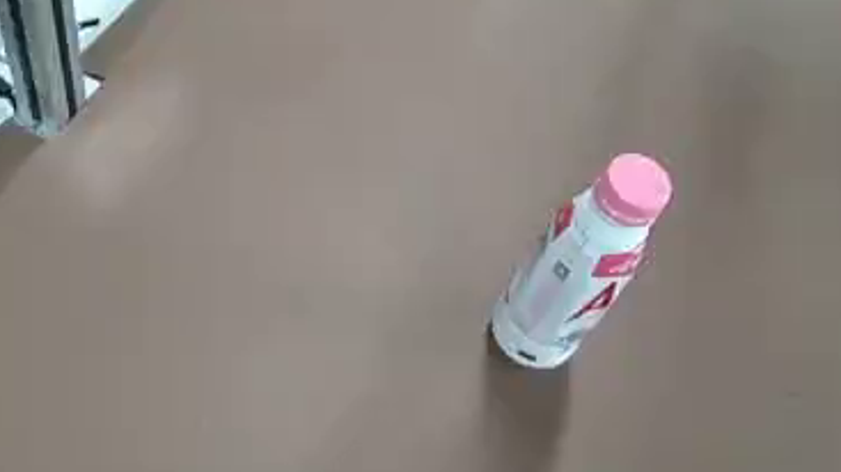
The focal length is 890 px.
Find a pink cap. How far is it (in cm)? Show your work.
Location: (633, 186)
Opposite edges: (608, 169), (659, 211)
Apparent size = √((659 − 608)² + (211 − 169)²) = 66 px
Real size ≈ 3.7 cm
Distance from the camera = focal length × real size / apparent size = 890 × 3.7 / 66 = 49.9 cm
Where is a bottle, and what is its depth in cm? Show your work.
Location: (562, 289)
Opposite edges: (547, 234), (624, 288)
Apparent size = √((624 − 547)² + (288 − 234)²) = 94 px
Real size ≈ 5.8 cm
Distance from the camera = focal length × real size / apparent size = 890 × 5.8 / 94 = 54.9 cm
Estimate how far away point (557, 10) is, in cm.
88.1
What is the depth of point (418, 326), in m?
0.664
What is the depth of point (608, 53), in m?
0.859
